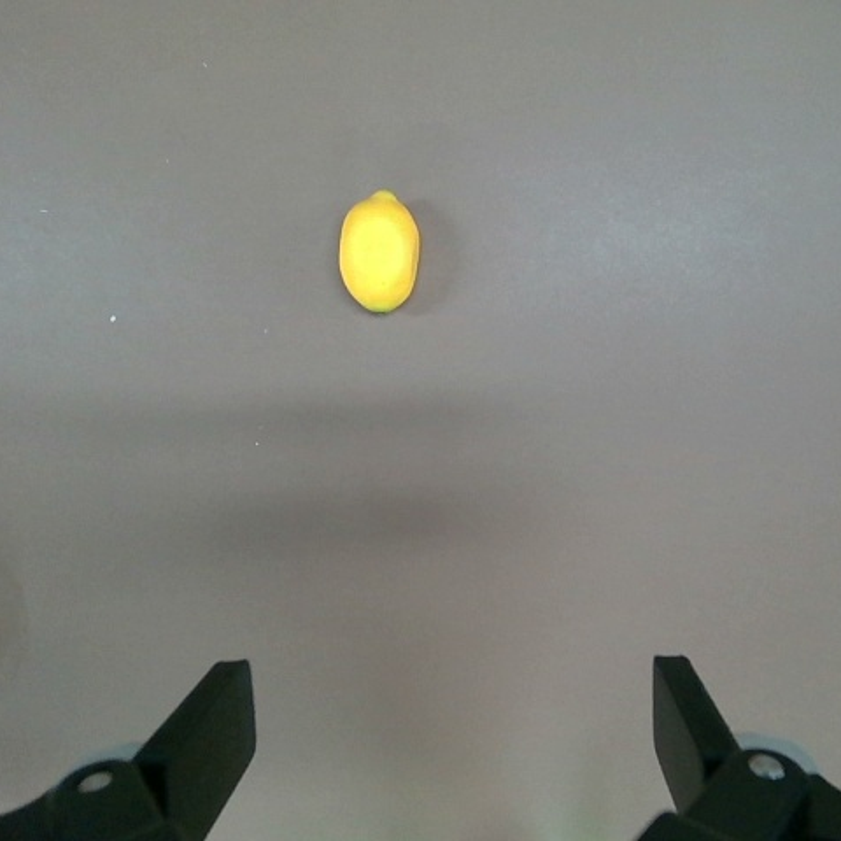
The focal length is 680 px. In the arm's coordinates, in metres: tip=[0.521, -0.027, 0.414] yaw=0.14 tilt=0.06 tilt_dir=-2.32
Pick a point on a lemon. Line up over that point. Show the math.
Lemon: at (379, 244)
Spot straight below the gripper: (504, 418)
Error right in the image ≈ -0.088 m
Error up in the image ≈ 0.138 m
Image right, in the arm's axes = (cos(yaw), sin(yaw)) = (cos(0.14), sin(0.14)) = (0.990, 0.140)
Image up, in the arm's axes = (-sin(yaw), cos(yaw)) = (-0.140, 0.990)
Move = error right × image right + error up × image up = -0.088 × (0.990, 0.140) + 0.138 × (-0.140, 0.990) = (-0.106, 0.124) m
Goal = tip + move = (0.521, -0.027) + (-0.106, 0.124) = (0.415, 0.097) m
Length of the move = √((-0.106)² + 0.124²) = 0.163 m
Lined up before the move (within 0.02 m)? 0.163 ≥ 0.02, so no
